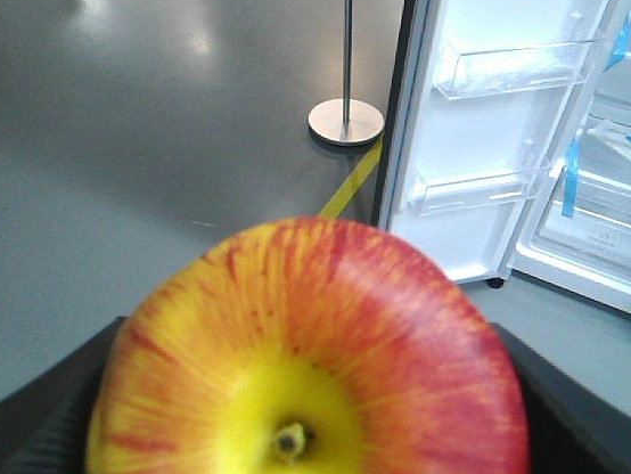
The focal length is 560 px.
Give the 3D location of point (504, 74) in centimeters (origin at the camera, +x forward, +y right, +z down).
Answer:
(93.9, 31.3, -27.1)

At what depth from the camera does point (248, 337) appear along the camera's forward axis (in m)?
0.090

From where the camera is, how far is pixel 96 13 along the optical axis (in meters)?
2.653

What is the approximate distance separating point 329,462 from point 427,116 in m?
0.995

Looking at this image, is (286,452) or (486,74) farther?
(486,74)

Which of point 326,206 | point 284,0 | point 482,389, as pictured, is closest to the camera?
point 482,389

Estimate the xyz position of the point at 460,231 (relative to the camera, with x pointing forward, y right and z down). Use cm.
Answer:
(132.4, 33.9, -1.2)

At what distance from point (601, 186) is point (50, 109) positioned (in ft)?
6.058

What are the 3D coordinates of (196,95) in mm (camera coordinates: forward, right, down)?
(2185, -465, -554)

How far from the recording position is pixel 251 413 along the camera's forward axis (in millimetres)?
87

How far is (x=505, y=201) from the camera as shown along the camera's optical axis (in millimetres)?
1195

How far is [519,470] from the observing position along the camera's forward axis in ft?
0.275

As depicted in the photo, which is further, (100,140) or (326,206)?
(100,140)

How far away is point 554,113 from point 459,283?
531 millimetres

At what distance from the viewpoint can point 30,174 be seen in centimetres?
181.8

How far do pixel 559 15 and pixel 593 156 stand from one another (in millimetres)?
517

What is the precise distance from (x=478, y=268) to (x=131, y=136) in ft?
4.162

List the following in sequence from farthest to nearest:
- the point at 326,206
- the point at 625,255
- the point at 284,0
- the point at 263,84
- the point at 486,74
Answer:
the point at 284,0 → the point at 263,84 → the point at 326,206 → the point at 625,255 → the point at 486,74

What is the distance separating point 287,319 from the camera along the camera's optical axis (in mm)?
89

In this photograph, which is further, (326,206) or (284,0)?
(284,0)

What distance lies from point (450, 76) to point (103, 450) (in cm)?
92.9

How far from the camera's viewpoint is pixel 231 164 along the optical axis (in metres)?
1.886

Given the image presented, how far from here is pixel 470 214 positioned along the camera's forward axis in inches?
50.56
